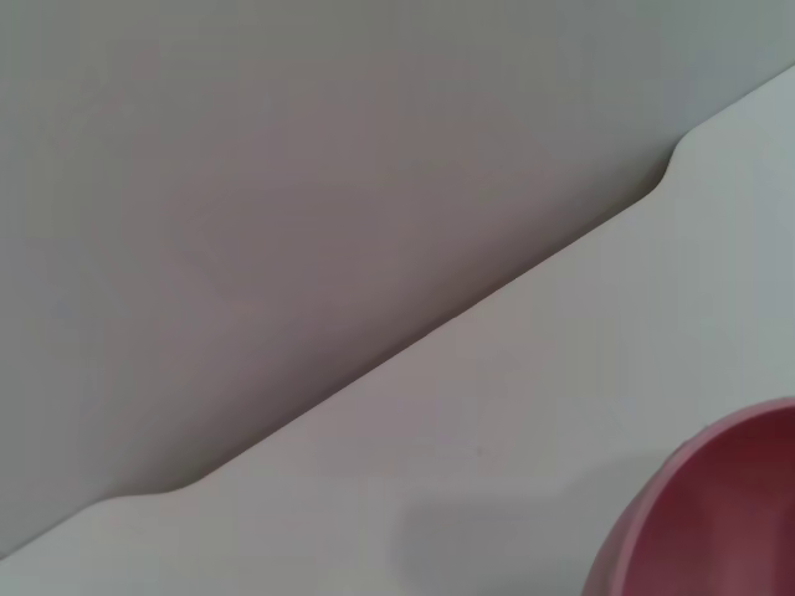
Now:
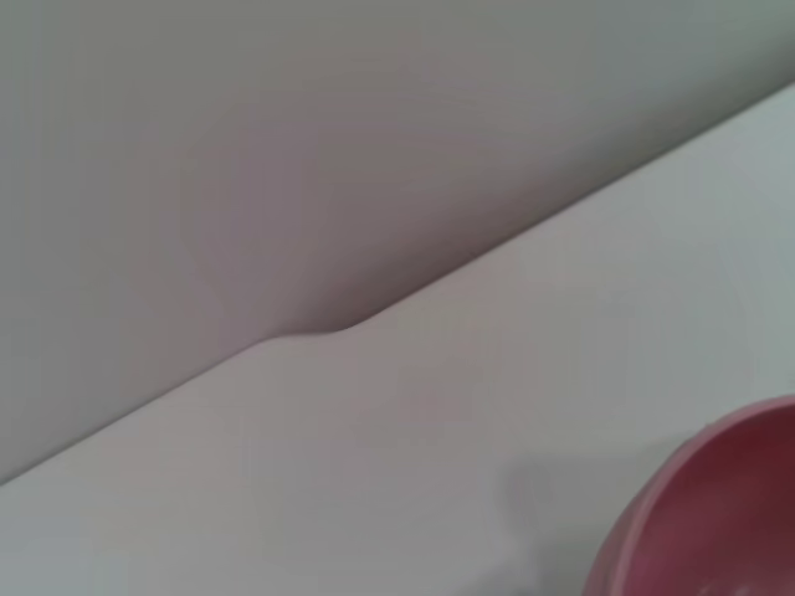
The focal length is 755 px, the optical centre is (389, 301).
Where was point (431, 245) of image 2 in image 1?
[229, 403]
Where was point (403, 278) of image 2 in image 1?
[200, 439]
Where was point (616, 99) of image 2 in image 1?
[406, 251]
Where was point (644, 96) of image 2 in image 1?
[432, 246]
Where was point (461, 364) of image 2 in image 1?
[261, 539]
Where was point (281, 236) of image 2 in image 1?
[47, 418]
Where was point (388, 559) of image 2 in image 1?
out of view
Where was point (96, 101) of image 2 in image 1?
out of view
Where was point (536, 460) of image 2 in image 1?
out of view
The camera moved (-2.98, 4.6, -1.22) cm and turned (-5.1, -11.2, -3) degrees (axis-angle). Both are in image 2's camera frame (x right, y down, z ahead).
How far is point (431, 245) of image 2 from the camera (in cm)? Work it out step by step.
In image 1: (229, 403)
Lens distortion: small
Corrected for the turn = (229, 403) rotated by (5.1, 11.2, 3) degrees = (376, 329)
Shift in y = 329 - 245 = 84 px
Pixels from centre = 329 - 301 = 28 px
Depth = (focal length * move down - pixels from centre * move ahead) / shift = (755 * 4.6 - 28 * (-1.22)) / 84 = (3473 - (-34.16)) / 84 = 3507.16 / 84 = 41.8 cm
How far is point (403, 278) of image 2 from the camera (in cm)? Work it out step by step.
In image 1: (200, 439)
Lens distortion: small
Corrected for the turn = (200, 439) rotated by (5.1, 11.2, 3) degrees = (348, 361)
Shift in y = 361 - 278 = 83 px
Pixels from centre = 361 - 301 = 60 px
Depth = (focal length * move down - pixels from centre * move ahead) / shift = (755 * 4.6 - 60 * (-1.22)) / 83 = (3473 - (-73.2)) / 83 = 3546.2 / 83 = 42.7 cm
